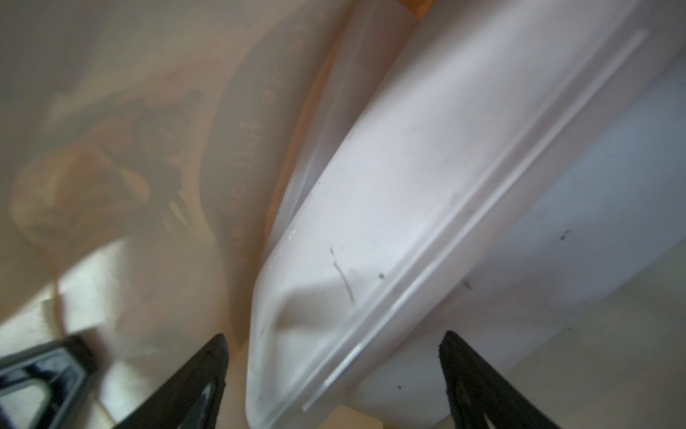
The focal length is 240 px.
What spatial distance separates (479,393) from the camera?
73 millimetres

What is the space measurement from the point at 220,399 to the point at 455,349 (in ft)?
0.29

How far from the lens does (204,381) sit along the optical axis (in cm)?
7.9

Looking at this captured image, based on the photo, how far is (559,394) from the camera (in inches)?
5.88

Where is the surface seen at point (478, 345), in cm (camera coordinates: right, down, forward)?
(9.1, 8.1, 15.3)

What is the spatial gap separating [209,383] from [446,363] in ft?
0.29

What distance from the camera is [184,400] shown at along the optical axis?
70 millimetres

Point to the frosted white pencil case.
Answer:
[408, 204]

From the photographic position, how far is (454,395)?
8.8cm

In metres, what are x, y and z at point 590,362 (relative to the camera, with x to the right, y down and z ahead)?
(0.150, 0.084, 0.142)

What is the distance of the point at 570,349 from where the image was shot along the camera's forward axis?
0.15m

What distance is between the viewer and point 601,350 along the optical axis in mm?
139

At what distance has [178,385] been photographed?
0.227ft
